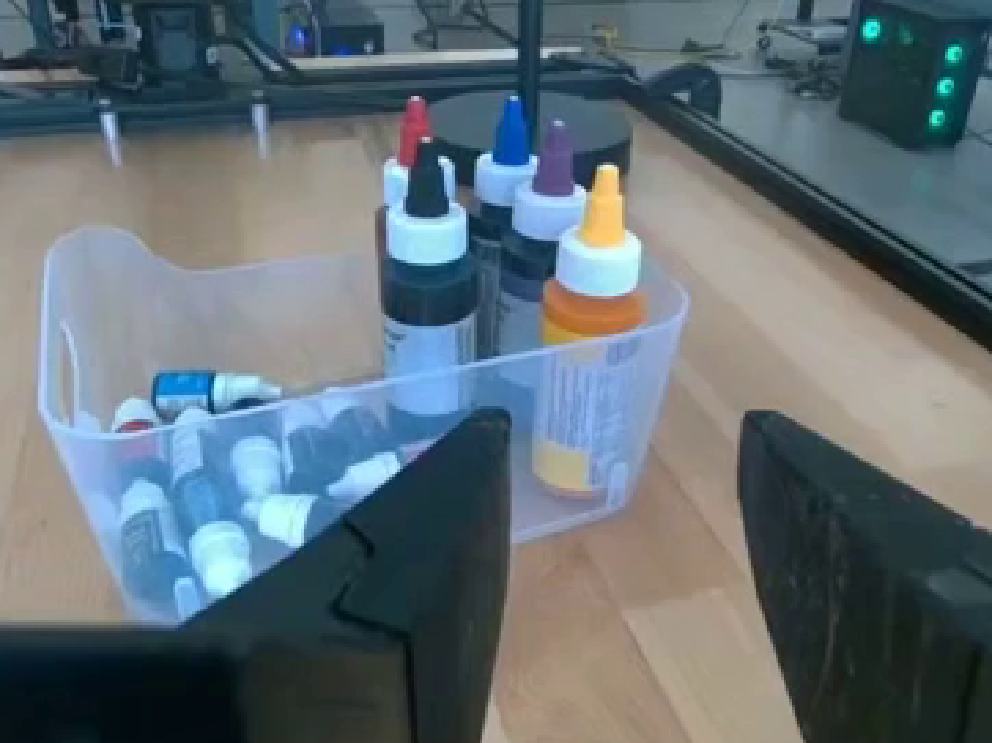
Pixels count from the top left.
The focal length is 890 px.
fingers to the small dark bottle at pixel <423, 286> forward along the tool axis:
191 mm
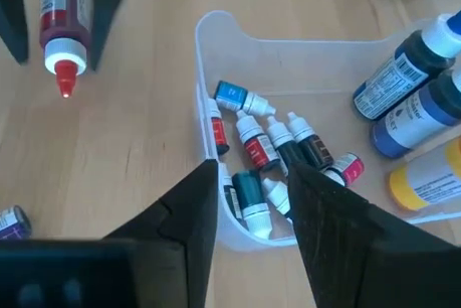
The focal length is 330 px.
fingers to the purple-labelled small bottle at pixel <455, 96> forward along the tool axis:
105 mm
